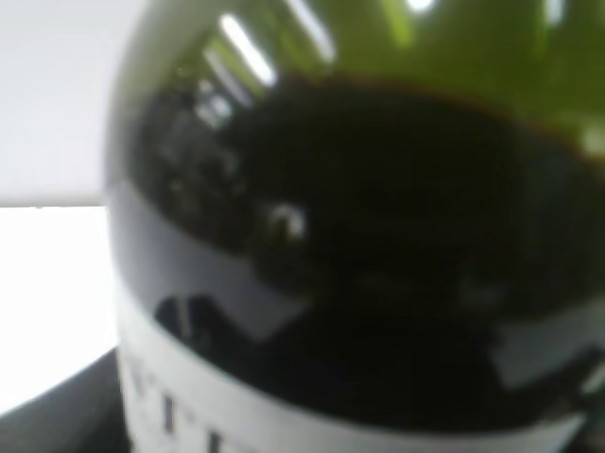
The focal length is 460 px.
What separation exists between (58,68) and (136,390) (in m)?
0.22

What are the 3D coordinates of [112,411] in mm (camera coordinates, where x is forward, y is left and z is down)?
(77, 31, 33)

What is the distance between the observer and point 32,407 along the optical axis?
0.07m

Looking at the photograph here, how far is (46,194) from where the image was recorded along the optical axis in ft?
0.92

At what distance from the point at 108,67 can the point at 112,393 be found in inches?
8.62

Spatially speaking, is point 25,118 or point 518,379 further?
point 25,118

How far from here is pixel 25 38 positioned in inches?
9.31

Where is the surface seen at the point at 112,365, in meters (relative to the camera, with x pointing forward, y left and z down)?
(0.086, 0.036, 0.028)

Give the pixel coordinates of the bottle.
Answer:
(359, 264)

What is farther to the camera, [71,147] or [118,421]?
[71,147]

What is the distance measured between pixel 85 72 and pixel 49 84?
20 millimetres

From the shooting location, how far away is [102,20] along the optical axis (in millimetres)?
240

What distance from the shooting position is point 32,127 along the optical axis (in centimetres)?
26.0

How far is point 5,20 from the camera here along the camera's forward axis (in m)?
0.23

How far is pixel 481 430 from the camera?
9.4 centimetres

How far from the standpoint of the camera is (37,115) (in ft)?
0.84

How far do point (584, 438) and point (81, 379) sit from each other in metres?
0.08

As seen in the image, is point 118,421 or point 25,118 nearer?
point 118,421
